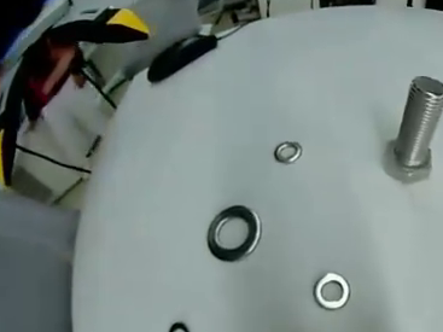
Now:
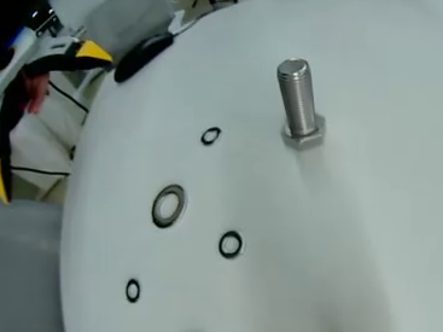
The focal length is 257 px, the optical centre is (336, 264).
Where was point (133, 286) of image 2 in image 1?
[181, 328]
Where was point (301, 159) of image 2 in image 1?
[405, 193]
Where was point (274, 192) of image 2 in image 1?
[379, 228]
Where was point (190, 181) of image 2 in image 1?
[263, 203]
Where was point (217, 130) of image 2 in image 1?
[296, 146]
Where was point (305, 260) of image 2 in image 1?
[421, 310]
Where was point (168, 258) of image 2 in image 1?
[236, 299]
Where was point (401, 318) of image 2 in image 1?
out of view
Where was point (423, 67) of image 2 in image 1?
out of view
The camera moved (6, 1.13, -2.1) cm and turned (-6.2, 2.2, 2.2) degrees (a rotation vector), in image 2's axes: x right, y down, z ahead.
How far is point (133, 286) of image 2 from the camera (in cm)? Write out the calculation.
Match in image 1: (181, 328)
Lens distortion: too large to triangulate
Estimated depth ≈ 15.3 cm
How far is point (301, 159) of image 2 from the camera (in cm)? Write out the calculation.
Match in image 1: (405, 193)
Lens distortion: too large to triangulate
Estimated depth ≈ 16.8 cm
